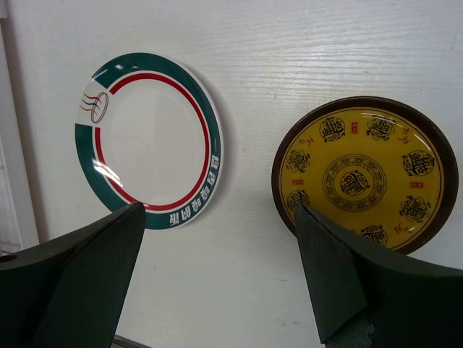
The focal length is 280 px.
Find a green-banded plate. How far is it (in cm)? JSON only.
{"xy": [148, 148], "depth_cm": 33.9}
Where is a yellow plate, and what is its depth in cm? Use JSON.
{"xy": [365, 174], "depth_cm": 25.7}
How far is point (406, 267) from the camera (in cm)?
6.9
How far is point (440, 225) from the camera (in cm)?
23.6
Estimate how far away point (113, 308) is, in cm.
11.2
